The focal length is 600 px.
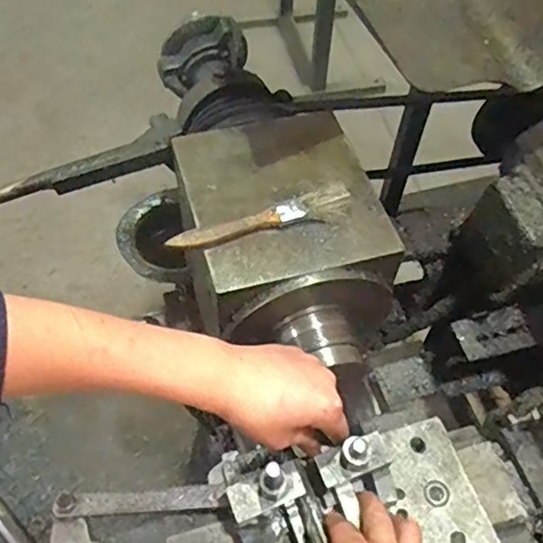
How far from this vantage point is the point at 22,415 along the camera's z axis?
1434 mm

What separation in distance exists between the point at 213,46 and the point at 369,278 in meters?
0.368

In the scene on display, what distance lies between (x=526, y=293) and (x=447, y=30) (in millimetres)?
312

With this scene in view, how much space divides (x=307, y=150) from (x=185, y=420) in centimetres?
103.2

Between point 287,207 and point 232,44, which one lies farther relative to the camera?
point 232,44

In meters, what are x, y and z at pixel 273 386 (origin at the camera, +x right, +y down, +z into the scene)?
(0.002, 0.077, 0.401)

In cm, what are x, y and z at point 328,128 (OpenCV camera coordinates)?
(5.4, -13.4, 56.0)

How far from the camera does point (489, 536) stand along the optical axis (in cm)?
44.6

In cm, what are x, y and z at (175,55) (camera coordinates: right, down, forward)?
(-11.2, -25.3, 69.8)

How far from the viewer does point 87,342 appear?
34.9cm

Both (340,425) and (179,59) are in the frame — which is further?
(179,59)

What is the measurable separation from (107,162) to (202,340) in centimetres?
31.0

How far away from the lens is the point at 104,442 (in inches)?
56.16

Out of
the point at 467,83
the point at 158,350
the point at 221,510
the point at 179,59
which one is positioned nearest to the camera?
the point at 158,350

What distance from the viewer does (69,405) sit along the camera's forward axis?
1.439 metres

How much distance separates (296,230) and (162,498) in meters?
0.242

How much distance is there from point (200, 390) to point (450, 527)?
0.226 metres

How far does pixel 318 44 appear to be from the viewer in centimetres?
209.2

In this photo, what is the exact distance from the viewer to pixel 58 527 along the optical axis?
47.2 centimetres

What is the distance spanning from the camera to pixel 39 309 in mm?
342

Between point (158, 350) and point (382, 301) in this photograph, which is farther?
point (382, 301)

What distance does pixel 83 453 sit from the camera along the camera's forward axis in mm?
1419

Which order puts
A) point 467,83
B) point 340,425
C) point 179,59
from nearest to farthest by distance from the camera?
point 340,425, point 467,83, point 179,59
